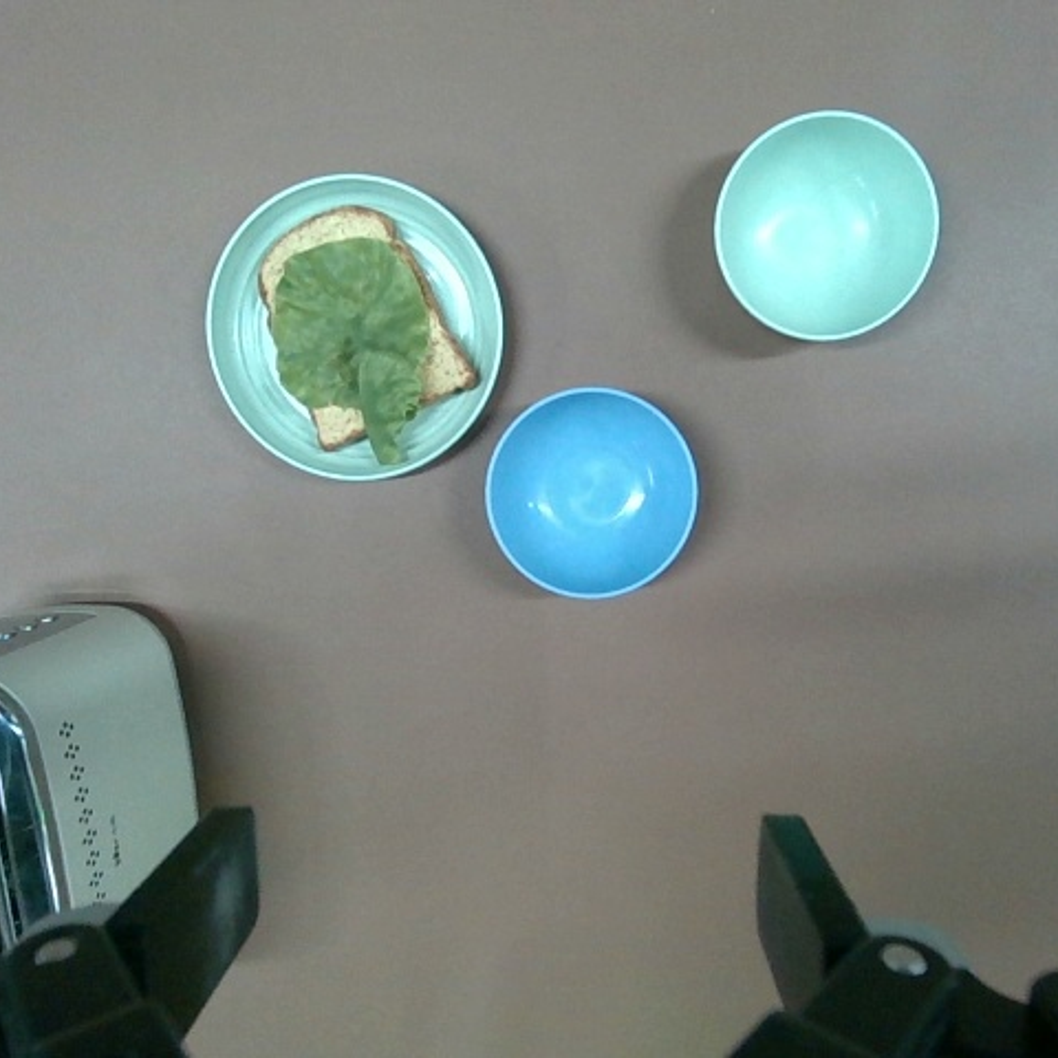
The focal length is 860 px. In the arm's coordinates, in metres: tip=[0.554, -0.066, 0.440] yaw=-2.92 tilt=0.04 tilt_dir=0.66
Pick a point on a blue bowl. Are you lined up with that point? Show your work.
Blue bowl: pixel (591, 474)
Where the gripper would land: (573, 564)
Offset right in the image ≈ 0.013 m
Offset up in the image ≈ 0.060 m
Image right, in the arm's axes = (cos(yaw), sin(yaw)) = (cos(-2.92), sin(-2.92)) = (-0.976, -0.220)
Image up, in the arm's axes = (-sin(yaw), cos(yaw)) = (0.220, -0.976)
Move = offset right · image right + offset up · image up = 0.013 · (-0.976, -0.220) + 0.060 · (0.220, -0.976) = (0.001, -0.061) m
New position = tip + move = (0.554, -0.066) + (0.001, -0.061) = (0.555, -0.127) m
Distance to move = √(0.001² + (-0.061)²) = 0.061 m
Lined up (within 0.02 m)? 0.061 ≥ 0.02, so no
